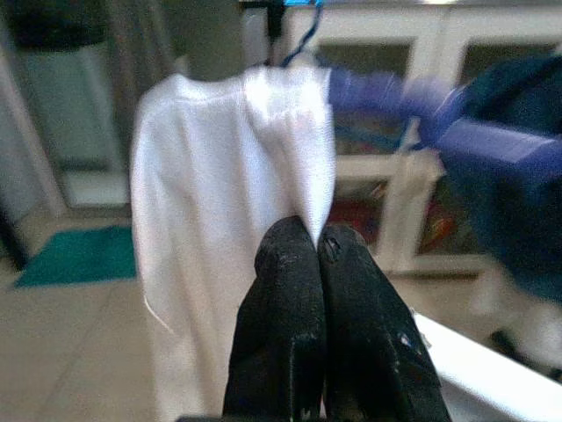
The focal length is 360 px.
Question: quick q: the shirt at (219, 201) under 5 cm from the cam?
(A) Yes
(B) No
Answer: (B) No

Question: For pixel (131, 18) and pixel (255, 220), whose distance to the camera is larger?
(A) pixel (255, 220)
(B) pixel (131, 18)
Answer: (B) pixel (131, 18)

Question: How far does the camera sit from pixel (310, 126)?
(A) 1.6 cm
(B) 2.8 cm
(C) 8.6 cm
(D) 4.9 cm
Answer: (C) 8.6 cm

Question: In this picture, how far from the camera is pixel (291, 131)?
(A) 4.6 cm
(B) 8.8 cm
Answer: (B) 8.8 cm

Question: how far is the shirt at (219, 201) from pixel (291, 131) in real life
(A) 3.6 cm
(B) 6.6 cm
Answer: (A) 3.6 cm

